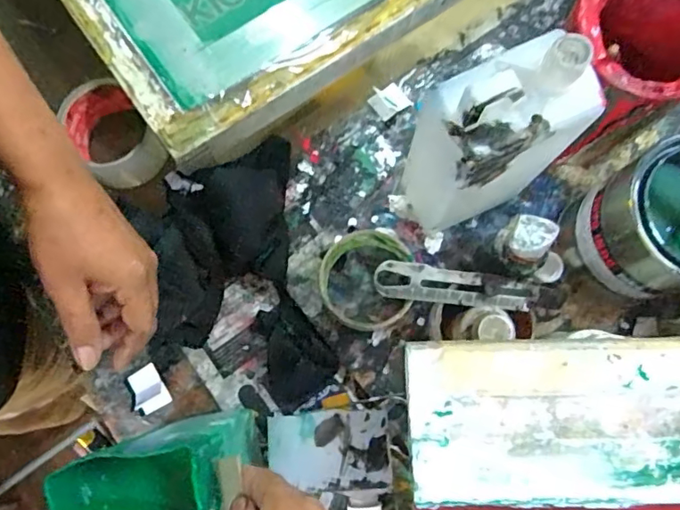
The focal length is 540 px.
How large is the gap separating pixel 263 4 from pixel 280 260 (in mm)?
256

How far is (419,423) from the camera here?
12.64 inches

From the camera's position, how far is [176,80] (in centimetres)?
50.8

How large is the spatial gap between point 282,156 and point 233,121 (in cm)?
7.1

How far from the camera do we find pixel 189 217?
51.5cm

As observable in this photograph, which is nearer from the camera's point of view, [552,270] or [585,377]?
[585,377]

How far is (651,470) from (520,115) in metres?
0.217

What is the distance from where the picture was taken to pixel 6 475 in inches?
45.13

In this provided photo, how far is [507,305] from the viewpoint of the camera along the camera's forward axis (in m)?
0.439

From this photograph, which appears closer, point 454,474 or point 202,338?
point 454,474

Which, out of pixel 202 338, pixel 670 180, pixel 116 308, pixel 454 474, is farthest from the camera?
pixel 202 338

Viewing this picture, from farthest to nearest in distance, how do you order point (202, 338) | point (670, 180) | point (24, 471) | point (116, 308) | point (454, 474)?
point (24, 471)
point (202, 338)
point (116, 308)
point (670, 180)
point (454, 474)

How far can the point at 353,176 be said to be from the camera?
53.3 centimetres

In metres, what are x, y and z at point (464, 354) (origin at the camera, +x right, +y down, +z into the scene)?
(0.076, 0.060, 0.327)

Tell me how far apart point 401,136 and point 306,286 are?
0.180m

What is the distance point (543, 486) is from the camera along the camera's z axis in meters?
0.309

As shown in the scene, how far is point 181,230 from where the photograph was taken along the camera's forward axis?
51.1 centimetres

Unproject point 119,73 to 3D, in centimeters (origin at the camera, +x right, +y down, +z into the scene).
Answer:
(-18.9, -15.6, 46.4)

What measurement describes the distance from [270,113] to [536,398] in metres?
0.324

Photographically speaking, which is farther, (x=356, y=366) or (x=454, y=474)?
(x=356, y=366)

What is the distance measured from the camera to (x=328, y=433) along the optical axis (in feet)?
1.329

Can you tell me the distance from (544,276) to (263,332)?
0.262 metres

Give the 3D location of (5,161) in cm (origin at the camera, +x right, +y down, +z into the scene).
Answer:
(-22.3, -6.2, 36.0)
